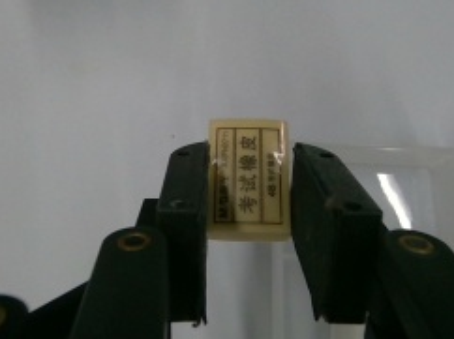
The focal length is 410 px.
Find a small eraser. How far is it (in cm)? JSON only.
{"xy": [250, 160], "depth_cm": 9.4}
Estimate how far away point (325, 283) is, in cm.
7.0
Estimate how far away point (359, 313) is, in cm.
7.0
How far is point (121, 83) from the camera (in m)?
0.186
